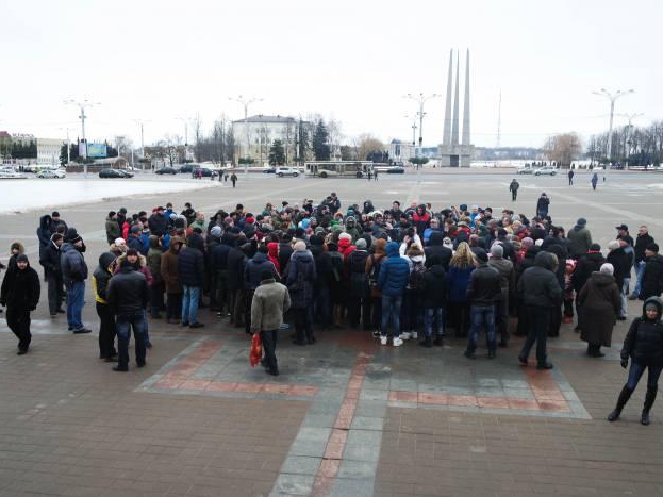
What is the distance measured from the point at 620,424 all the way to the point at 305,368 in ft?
12.9

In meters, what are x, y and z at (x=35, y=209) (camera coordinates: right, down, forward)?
(-15.61, -2.08, 30.52)

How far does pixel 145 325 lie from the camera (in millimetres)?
8199

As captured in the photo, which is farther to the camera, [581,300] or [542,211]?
[542,211]

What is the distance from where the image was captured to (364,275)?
31.3ft

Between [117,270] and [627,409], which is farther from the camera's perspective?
[117,270]

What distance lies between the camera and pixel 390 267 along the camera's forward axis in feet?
29.3

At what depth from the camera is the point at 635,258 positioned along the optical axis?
12.4m

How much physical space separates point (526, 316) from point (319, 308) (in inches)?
138

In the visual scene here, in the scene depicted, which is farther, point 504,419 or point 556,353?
point 556,353

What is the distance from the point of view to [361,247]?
9682mm

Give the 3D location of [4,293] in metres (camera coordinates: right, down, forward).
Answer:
(-4.98, 0.68, 8.81)

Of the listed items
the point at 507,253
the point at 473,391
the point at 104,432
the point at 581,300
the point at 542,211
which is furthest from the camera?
the point at 542,211

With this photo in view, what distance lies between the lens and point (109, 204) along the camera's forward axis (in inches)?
1367

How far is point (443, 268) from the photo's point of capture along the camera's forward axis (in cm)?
905

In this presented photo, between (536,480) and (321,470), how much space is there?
6.49ft

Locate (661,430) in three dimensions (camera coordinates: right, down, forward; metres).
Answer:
(3.59, 1.98, 6.33)

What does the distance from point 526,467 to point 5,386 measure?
6.38 metres

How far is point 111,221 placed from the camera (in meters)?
14.5

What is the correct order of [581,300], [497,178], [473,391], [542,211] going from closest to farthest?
[473,391]
[581,300]
[542,211]
[497,178]

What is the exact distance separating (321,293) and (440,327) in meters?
2.06

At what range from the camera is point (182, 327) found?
10160 mm

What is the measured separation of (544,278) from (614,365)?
169 centimetres
